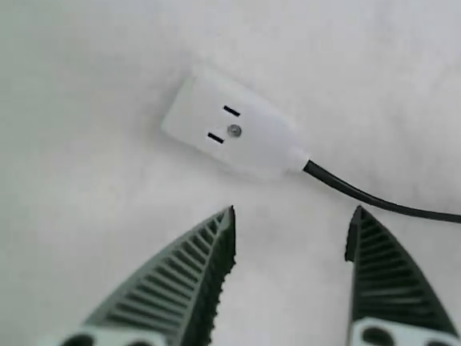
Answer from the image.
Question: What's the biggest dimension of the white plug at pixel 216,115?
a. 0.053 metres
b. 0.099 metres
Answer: a.

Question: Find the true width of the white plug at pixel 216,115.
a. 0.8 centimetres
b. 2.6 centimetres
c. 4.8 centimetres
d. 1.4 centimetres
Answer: b.

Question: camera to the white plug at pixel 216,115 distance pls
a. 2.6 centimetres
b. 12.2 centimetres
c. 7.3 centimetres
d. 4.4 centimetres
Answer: b.

